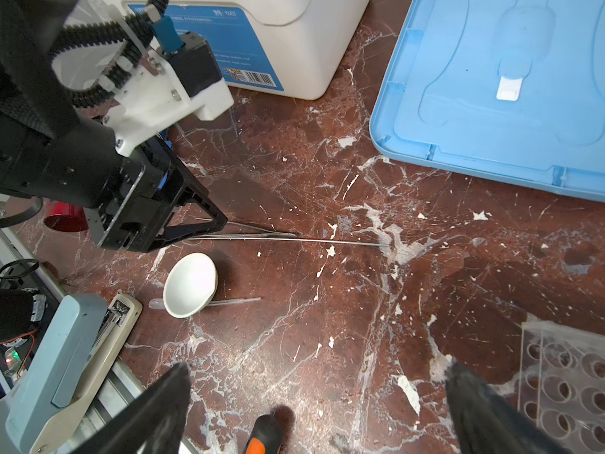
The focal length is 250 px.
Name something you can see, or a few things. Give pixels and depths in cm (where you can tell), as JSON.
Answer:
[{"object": "thin clear tube", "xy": [231, 302]}, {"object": "small white dish", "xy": [190, 284], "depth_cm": 29.3}]

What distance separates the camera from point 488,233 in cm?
22.2

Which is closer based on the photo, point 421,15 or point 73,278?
point 421,15

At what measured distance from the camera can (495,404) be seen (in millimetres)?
68

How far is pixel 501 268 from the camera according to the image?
211 mm

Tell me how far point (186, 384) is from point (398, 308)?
7.32 inches

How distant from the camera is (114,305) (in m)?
0.32

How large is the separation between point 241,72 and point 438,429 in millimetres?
405

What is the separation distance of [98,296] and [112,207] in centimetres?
16.3

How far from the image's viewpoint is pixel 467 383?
78 millimetres

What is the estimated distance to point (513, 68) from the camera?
9.94 inches

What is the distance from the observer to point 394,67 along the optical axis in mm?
297

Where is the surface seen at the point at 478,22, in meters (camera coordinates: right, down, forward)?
(0.200, -0.216, 0.281)

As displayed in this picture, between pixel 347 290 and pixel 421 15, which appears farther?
pixel 421 15

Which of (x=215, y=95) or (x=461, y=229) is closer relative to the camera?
(x=215, y=95)

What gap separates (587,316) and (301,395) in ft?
0.78

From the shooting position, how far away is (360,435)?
209 mm

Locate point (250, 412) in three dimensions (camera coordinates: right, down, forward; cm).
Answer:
(-4.9, 16.4, 24.4)
